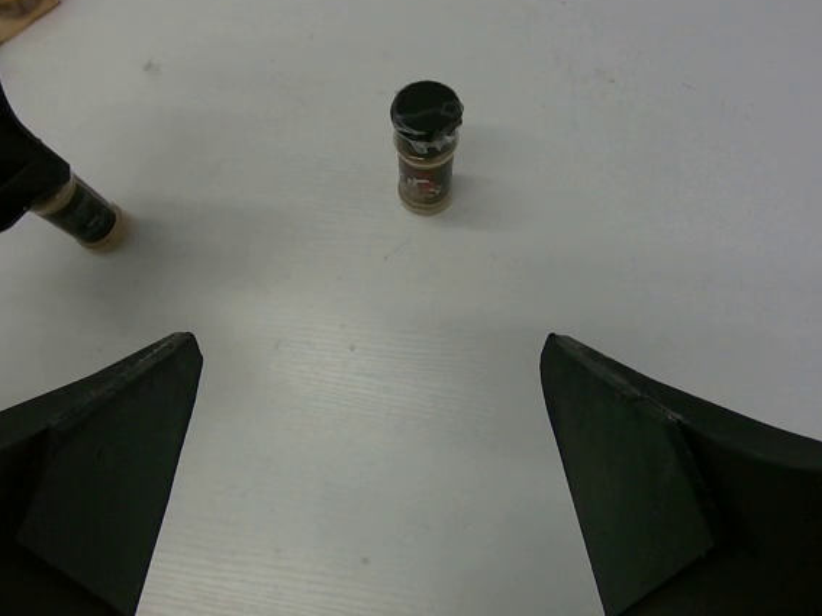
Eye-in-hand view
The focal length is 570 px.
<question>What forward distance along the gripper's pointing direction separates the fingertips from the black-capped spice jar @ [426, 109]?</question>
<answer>Approx. 19.6 cm.</answer>
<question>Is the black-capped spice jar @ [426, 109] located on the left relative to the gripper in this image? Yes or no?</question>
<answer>No.</answer>
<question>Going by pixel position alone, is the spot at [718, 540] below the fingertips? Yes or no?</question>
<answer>Yes.</answer>
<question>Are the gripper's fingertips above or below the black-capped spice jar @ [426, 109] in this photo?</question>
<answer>Below.</answer>
